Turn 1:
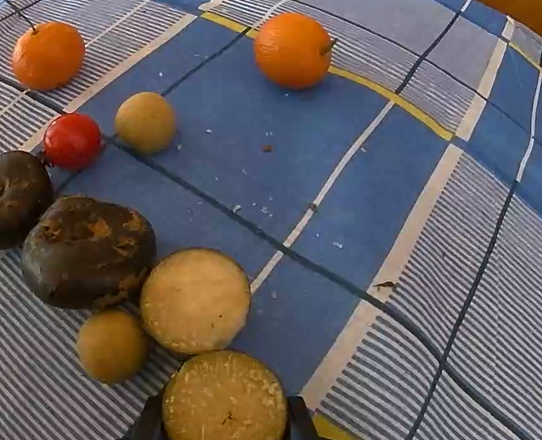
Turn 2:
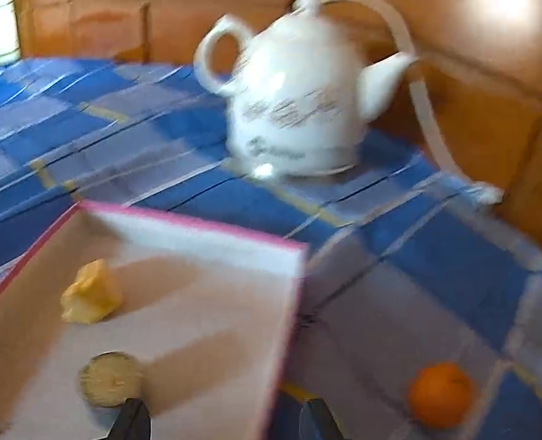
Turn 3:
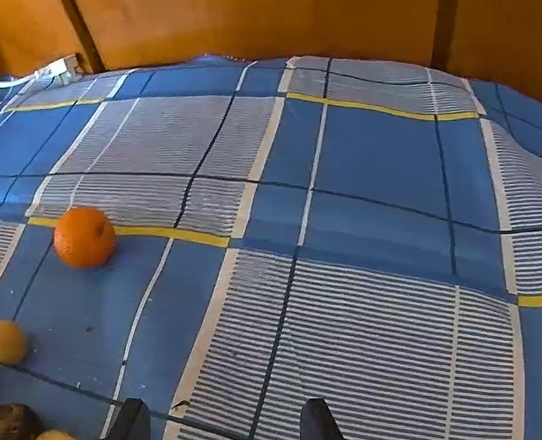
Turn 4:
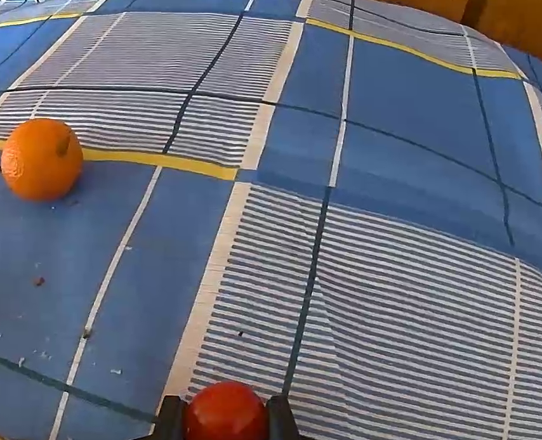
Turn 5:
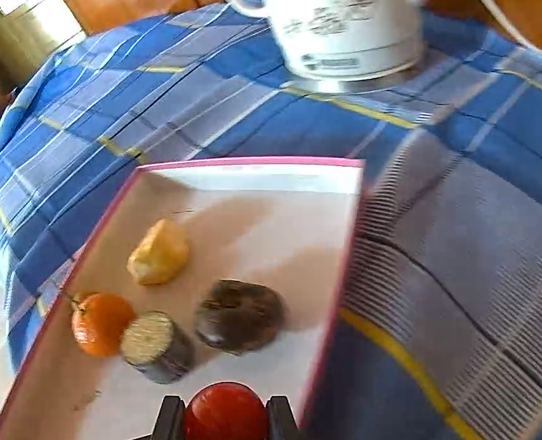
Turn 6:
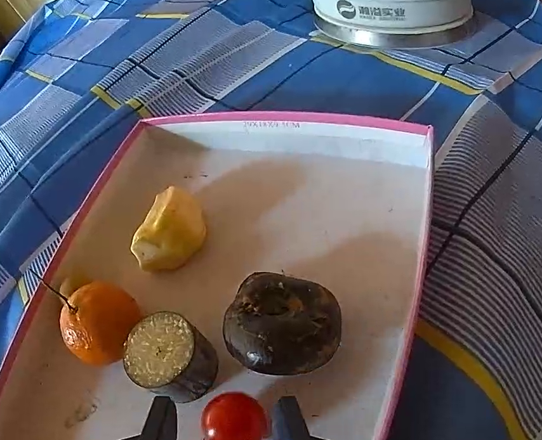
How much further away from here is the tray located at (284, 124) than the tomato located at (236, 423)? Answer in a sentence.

Seen from the camera, the tray located at (284, 124) lies further off than the tomato located at (236, 423) by about 91 mm.

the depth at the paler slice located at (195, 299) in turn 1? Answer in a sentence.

The range from the camera to the paler slice located at (195, 299) in turn 1 is 112 mm.

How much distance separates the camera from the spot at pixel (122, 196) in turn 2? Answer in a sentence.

The spot at pixel (122, 196) in turn 2 has a depth from the camera of 357 mm.

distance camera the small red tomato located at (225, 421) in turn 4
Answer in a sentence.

The distance from the camera to the small red tomato located at (225, 421) in turn 4 comes out to 98 mm.

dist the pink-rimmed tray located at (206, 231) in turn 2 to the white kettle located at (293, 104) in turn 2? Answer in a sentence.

Going straight from the pink-rimmed tray located at (206, 231) in turn 2 to the white kettle located at (293, 104) in turn 2 covers 158 mm.

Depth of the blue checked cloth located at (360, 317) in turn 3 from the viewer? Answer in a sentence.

Seen from the camera, the blue checked cloth located at (360, 317) in turn 3 lies at a depth of 197 mm.

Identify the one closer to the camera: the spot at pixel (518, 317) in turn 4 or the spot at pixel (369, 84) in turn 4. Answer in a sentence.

In the depth comparison of the spot at pixel (518, 317) in turn 4 and the spot at pixel (369, 84) in turn 4, the closer one is the spot at pixel (518, 317) in turn 4.

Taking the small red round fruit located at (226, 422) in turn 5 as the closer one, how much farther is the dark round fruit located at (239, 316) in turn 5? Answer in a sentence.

The dark round fruit located at (239, 316) in turn 5 is farther from the camera than the small red round fruit located at (226, 422) in turn 5 by 89 mm.

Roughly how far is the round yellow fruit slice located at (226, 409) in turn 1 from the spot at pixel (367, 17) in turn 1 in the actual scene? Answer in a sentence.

A string stretched from the round yellow fruit slice located at (226, 409) in turn 1 to the spot at pixel (367, 17) in turn 1 would measure 249 mm.

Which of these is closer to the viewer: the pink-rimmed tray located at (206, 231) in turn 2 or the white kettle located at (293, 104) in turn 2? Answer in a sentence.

The pink-rimmed tray located at (206, 231) in turn 2 and the white kettle located at (293, 104) in turn 2 differ in depth, and the closer of them is the pink-rimmed tray.

